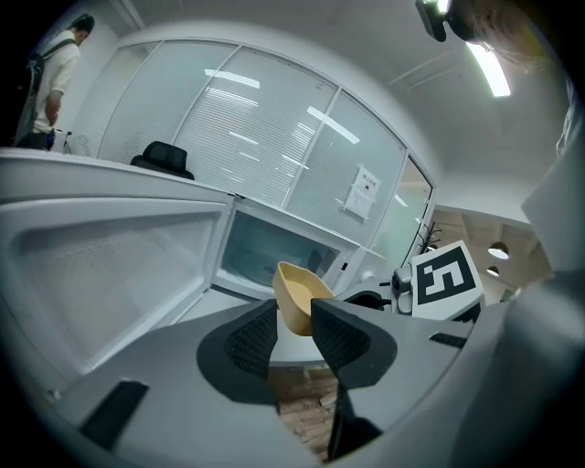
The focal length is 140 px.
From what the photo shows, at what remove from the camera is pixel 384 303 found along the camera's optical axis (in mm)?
143

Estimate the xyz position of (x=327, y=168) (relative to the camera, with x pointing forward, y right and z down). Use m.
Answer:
(1.110, 0.296, -0.563)

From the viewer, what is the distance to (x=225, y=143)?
877 millimetres

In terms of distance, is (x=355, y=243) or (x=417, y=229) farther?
(x=417, y=229)

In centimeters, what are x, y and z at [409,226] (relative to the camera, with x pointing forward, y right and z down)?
(159.8, 163.1, -10.5)

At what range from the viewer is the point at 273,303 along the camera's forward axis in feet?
0.328

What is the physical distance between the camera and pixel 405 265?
1715mm

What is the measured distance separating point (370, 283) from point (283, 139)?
1159 millimetres

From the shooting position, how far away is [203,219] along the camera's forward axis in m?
0.202

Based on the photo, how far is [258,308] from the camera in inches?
3.55

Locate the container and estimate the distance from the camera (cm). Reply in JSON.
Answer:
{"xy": [299, 293], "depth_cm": 29.2}

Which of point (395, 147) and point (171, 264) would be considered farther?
point (395, 147)

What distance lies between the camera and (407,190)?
1.428 metres

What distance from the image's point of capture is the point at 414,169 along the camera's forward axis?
138.7 cm

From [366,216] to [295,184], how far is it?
79.8 centimetres

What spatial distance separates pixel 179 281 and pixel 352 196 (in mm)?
1350

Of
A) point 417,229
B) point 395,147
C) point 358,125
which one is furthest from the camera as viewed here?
point 417,229

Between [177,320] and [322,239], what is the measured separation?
13.68 inches
